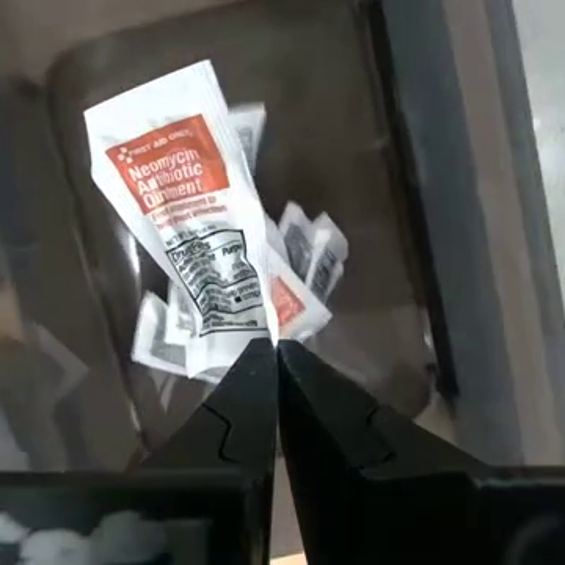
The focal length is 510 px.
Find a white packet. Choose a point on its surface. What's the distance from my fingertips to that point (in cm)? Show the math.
Where the fingertips would meet: at (286, 367), depth ~ 10.9 cm
White packet: at (328, 258), depth ~ 18.1 cm
Forward = object depth - fingertip depth = 18.1 - 10.9 = 7.2 cm
Right of the fingertips ~ 2.2 cm
Down from the fingertips ~ -2.6 cm
Total distance = sqrt(forward**2 + right**2 + down**2) = sqrt(7.2**2 + 2.2**2 + (-2.6)**2) = 8.0 cm
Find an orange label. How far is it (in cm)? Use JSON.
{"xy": [291, 313], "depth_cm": 17.7}
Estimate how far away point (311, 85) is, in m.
0.18
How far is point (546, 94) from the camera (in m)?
0.18
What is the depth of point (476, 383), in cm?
17.9
